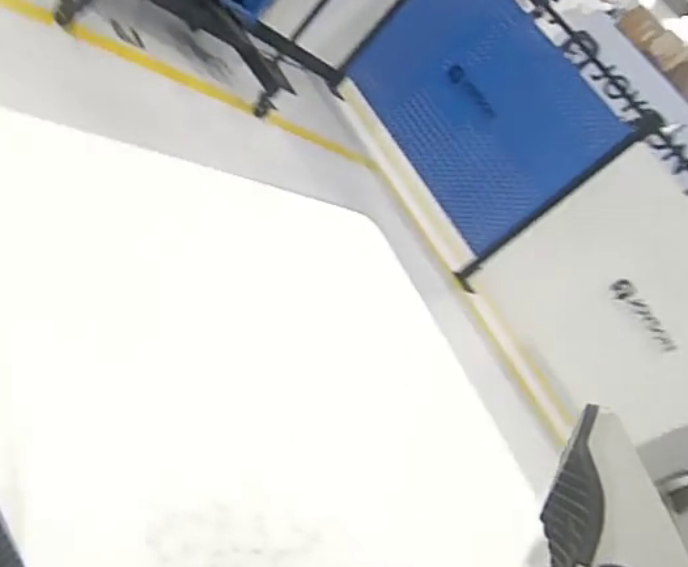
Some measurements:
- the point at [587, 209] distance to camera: 121.2 in
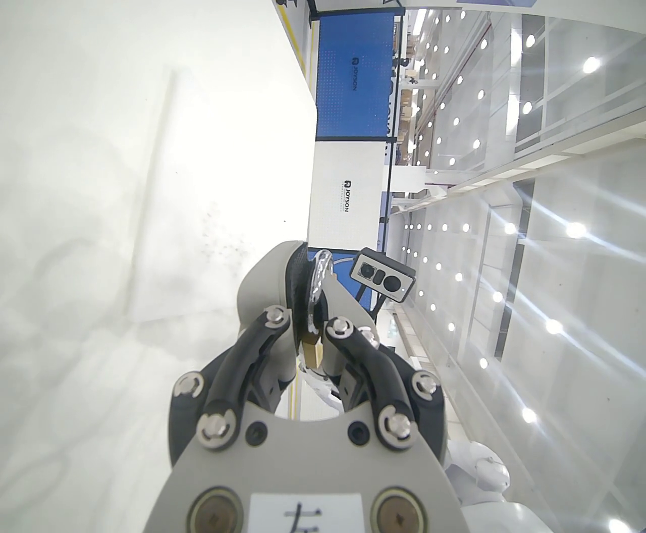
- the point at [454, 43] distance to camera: 230.7 in
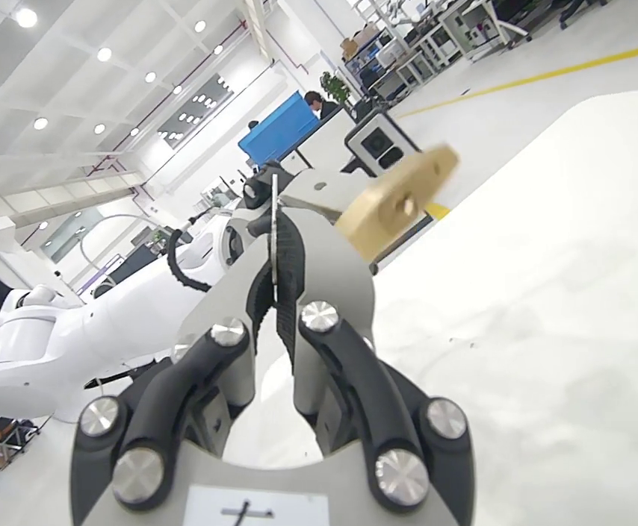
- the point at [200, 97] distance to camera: 216.7 in
